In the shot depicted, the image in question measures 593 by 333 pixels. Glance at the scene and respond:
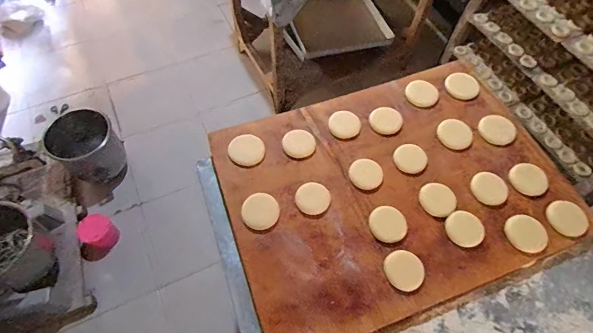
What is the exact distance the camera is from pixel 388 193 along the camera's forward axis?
2.121 ft

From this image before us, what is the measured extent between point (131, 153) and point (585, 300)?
5.733 feet

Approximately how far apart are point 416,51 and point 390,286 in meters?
1.806

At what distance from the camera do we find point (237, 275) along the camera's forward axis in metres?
0.592

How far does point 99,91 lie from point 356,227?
1.957 meters

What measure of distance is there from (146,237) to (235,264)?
1.156 m

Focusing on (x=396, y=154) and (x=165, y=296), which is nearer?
(x=396, y=154)

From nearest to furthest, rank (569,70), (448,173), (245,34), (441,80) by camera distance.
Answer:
(448,173) → (441,80) → (569,70) → (245,34)

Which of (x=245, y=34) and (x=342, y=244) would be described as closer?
(x=342, y=244)

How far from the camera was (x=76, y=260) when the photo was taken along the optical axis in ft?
4.848

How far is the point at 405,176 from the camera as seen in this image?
0.664m

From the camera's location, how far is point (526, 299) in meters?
0.583

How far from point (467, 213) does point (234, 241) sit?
411mm

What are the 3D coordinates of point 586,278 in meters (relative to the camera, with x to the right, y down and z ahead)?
(0.492, 0.189, 0.598)

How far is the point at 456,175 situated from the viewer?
663 millimetres

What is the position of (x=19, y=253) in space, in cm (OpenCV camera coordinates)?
(-96.1, 30.1, 122.3)

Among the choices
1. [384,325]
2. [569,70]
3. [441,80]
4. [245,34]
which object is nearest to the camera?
[384,325]

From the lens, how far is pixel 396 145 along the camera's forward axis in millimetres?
697

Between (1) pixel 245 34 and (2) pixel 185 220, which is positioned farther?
(1) pixel 245 34

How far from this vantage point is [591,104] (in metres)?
1.434

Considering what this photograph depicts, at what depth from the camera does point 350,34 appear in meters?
1.928

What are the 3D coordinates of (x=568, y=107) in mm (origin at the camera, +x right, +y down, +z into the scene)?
(1101, -240, 1429)

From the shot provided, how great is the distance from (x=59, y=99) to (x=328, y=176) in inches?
77.32
